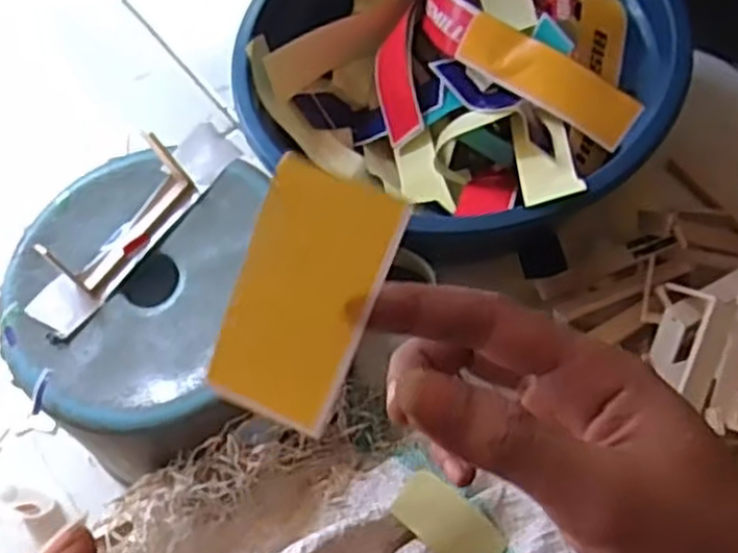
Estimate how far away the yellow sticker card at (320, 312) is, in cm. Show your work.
Edge pixels: (349, 178), (255, 413)
Physical size ≈ 7.9 cm
Size in the image = √((349 - 255)² + (413 - 178)²) = 253 px
Focal length ≈ 810 px
Depth = focal length × physical size / size in the image = 810 × 7.9 / 253 = 25.3 cm
